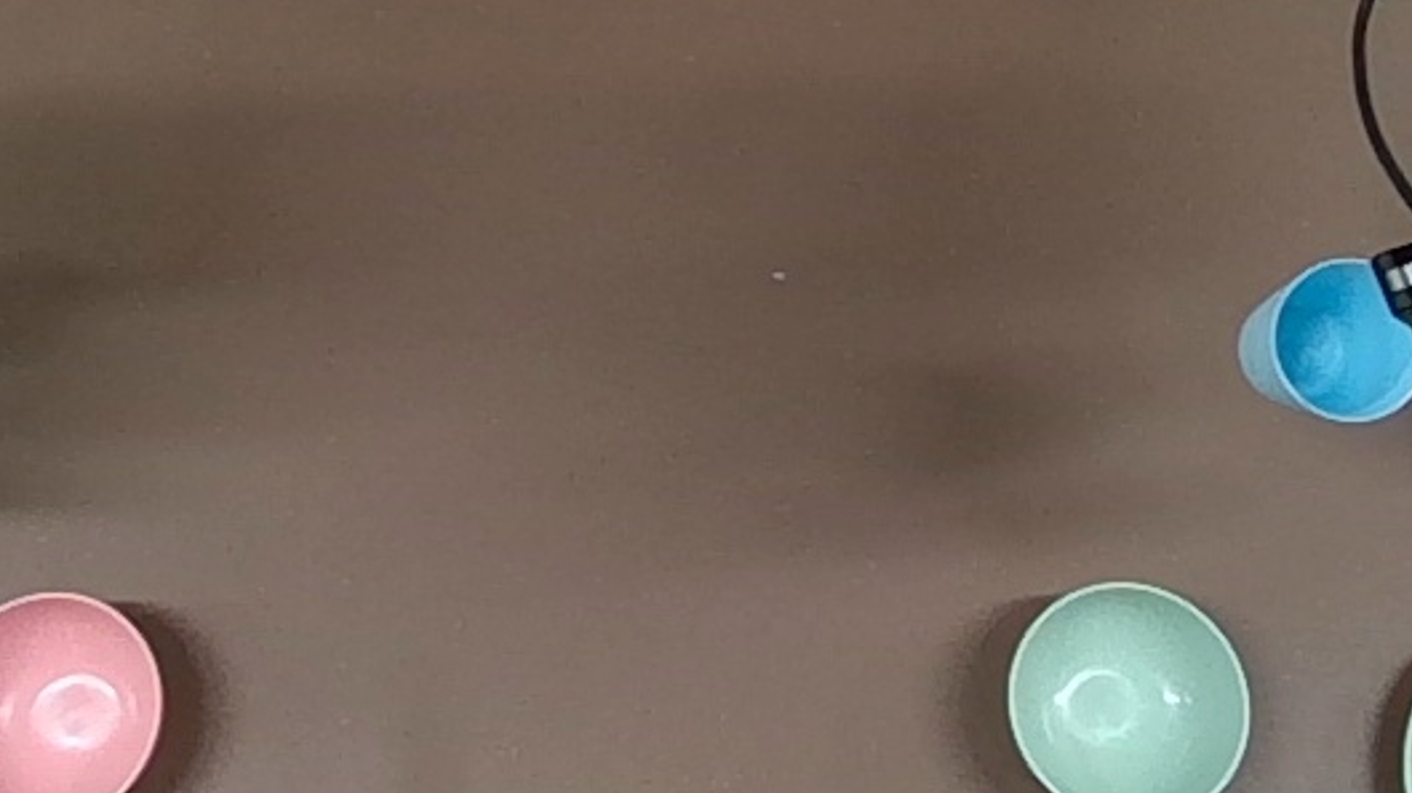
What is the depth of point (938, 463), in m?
1.082
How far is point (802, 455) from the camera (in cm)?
108.4
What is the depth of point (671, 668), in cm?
103.8
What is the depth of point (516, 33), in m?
1.196
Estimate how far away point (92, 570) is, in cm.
106.9
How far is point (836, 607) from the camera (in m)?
1.049
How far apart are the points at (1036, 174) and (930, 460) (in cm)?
20.5
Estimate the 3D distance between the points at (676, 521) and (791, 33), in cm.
34.3
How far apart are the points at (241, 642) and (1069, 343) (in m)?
0.540
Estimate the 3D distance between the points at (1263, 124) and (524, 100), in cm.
48.6
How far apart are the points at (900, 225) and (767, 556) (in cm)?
23.2
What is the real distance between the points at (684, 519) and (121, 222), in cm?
41.8
